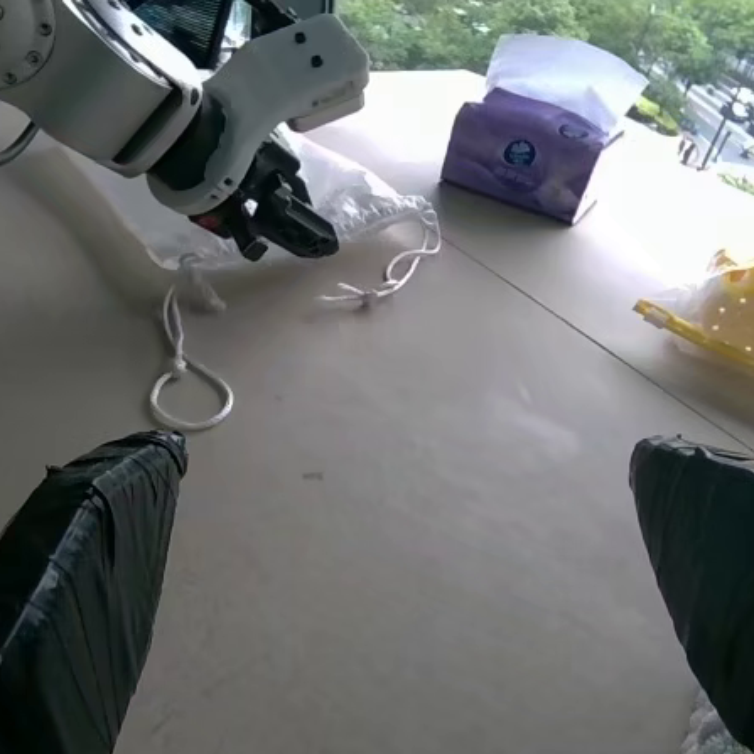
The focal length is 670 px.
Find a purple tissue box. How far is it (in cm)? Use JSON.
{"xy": [520, 150], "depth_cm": 50.7}
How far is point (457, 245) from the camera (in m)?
0.466
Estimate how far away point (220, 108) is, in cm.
30.6
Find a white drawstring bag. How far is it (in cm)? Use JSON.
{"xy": [188, 262], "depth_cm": 38.0}
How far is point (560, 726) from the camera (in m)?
0.207
